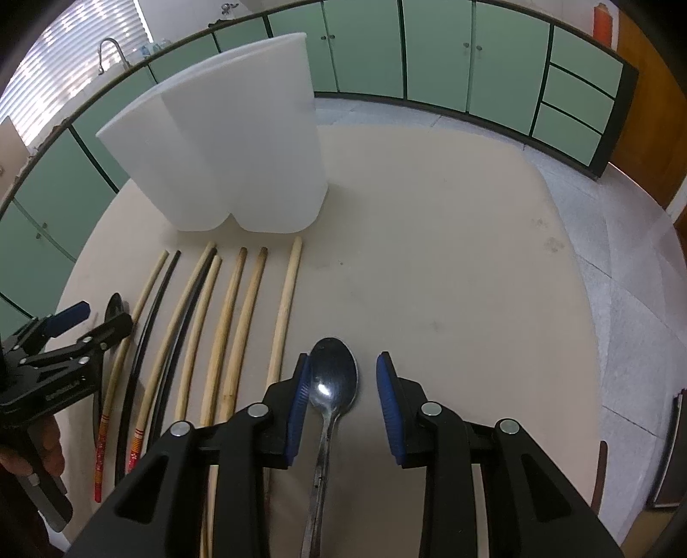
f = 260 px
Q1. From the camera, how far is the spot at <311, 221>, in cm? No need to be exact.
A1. About 17 cm

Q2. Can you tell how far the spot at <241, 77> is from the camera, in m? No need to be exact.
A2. About 0.07 m

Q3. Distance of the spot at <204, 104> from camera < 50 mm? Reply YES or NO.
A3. NO

